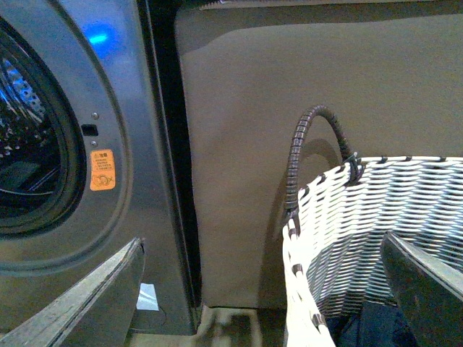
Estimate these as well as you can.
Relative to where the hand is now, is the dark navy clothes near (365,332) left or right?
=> right
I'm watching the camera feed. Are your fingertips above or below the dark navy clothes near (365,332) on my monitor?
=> above
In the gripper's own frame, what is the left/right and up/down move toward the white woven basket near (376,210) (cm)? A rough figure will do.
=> right by 19 centimeters, down by 17 centimeters
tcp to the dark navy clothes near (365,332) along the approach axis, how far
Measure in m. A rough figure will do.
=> roughly 0.17 meters
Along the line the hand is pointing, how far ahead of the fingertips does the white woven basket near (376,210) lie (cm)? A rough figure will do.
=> roughly 24 centimeters
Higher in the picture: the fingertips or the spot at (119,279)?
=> the fingertips
